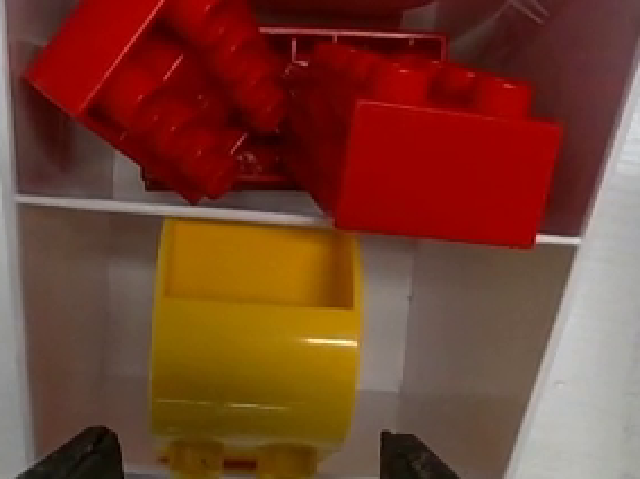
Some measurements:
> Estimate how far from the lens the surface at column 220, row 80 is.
0.151 metres.
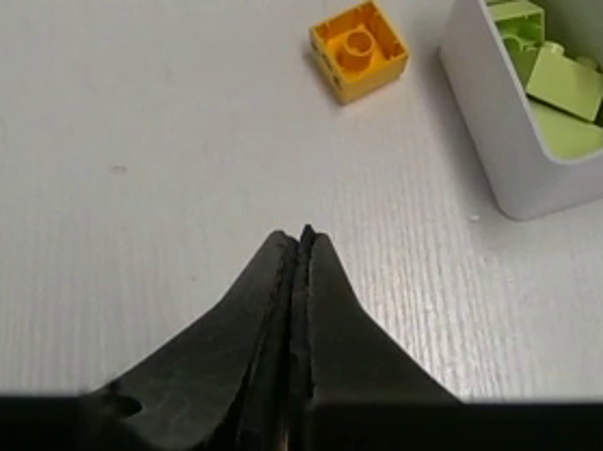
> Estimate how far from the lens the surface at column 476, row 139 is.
0.361 metres.
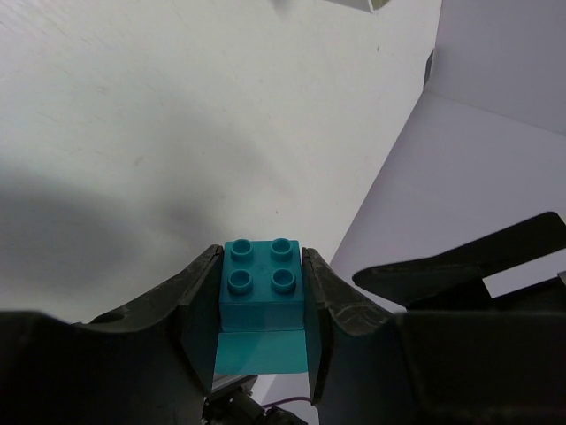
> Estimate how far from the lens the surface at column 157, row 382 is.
0.065 metres.
